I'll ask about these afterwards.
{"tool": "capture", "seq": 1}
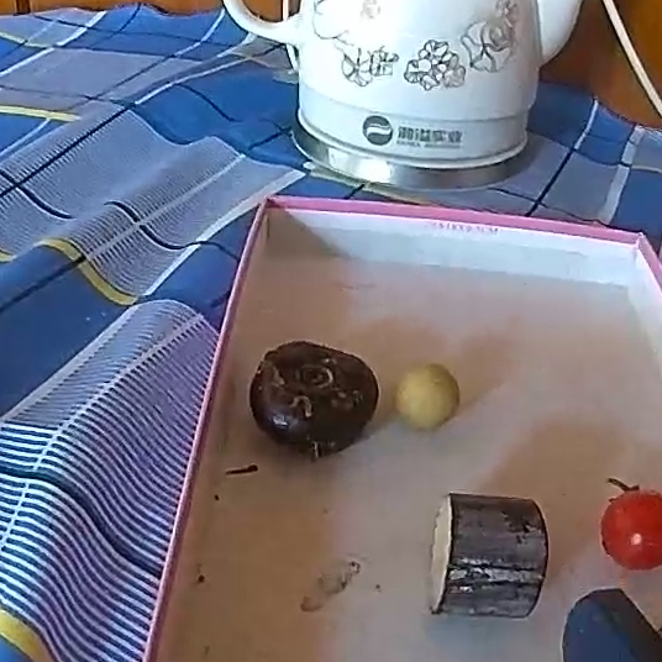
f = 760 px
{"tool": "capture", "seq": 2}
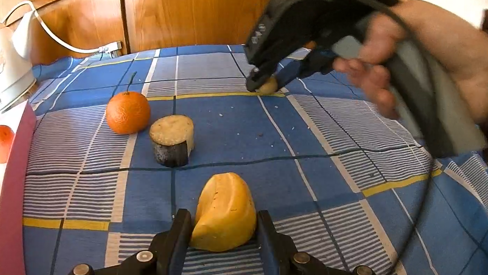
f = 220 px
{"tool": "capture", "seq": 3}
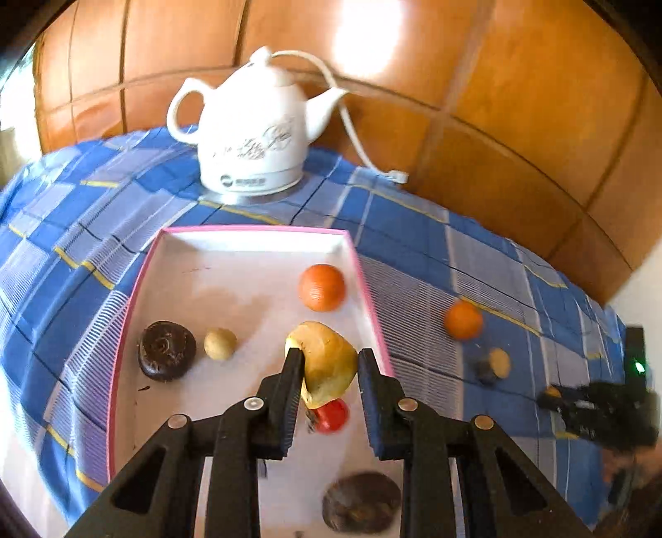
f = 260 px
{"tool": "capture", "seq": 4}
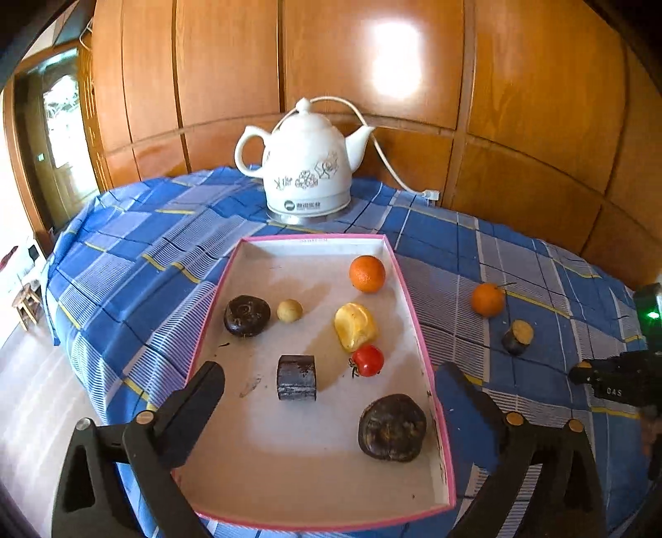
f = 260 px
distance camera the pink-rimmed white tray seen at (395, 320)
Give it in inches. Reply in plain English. The camera is 9.8 in from the pink-rimmed white tray seen at (395, 320).
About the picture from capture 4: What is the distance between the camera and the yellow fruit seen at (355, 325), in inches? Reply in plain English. Maybe 8.5 in.
